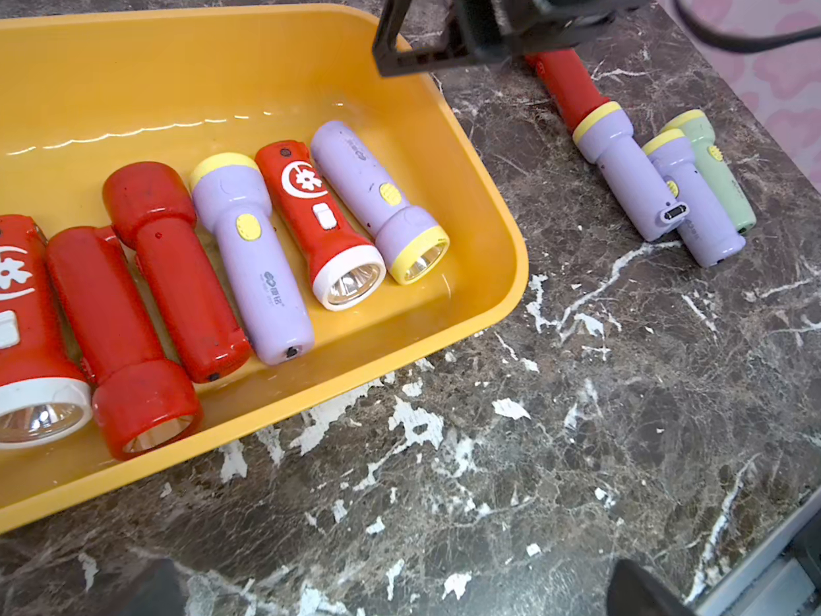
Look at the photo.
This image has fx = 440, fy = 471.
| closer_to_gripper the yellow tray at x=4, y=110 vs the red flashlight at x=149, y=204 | the red flashlight |
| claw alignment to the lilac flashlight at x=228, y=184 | 0.10 m to the left and 0.04 m up |
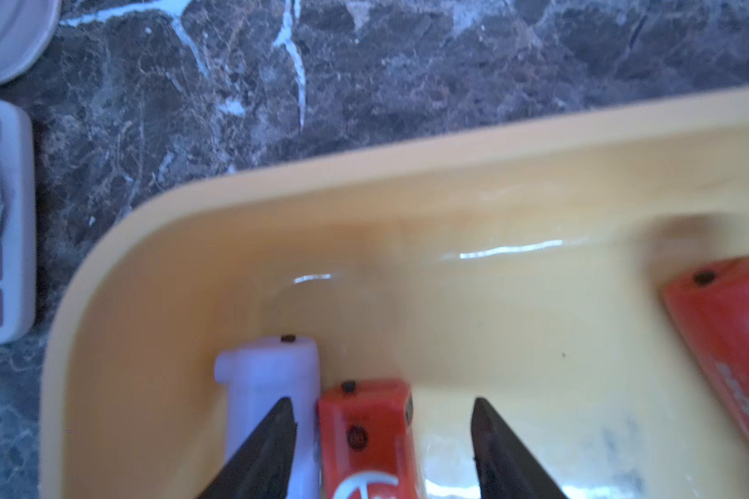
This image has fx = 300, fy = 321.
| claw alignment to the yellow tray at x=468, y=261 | 0.04 m to the right and 0.02 m up |
